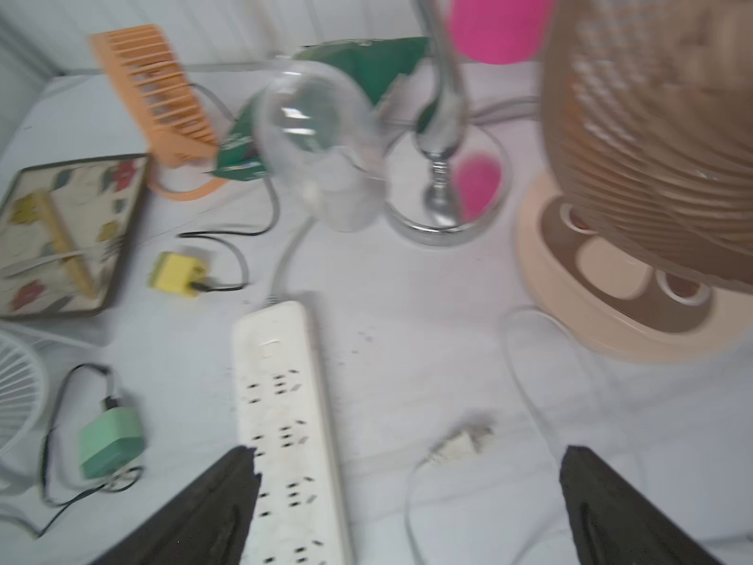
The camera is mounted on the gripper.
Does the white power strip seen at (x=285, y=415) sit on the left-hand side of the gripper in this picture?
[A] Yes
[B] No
A
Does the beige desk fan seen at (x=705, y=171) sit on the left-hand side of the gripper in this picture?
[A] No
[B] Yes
A
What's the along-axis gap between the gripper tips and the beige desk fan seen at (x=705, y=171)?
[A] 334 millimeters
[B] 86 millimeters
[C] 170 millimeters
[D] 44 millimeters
B
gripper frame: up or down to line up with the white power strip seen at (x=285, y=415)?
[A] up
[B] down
B
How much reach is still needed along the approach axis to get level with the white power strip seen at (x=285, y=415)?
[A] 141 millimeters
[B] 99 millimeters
A
